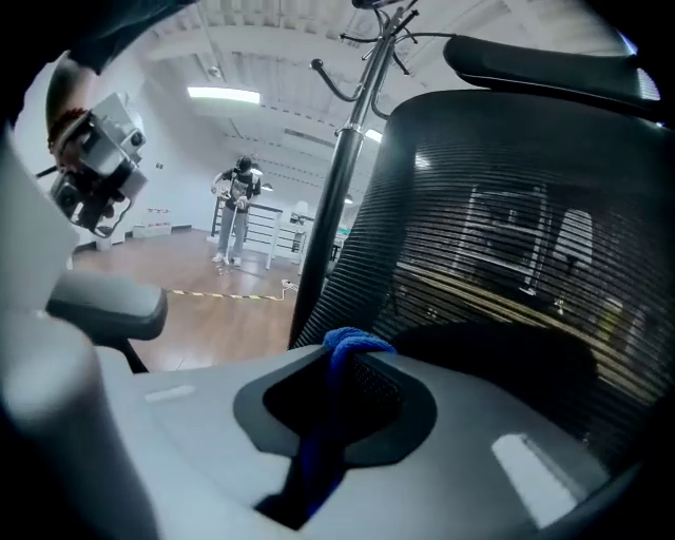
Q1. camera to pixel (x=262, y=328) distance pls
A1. 1.09 m

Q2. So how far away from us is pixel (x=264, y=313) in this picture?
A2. 1.28 m

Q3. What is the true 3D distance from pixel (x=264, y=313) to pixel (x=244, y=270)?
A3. 1.13 m

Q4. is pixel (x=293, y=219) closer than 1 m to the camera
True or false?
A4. False

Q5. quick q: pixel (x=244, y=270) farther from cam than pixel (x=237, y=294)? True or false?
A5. True

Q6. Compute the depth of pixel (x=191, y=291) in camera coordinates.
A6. 1.16 m

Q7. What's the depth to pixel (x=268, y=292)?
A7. 1.67 m

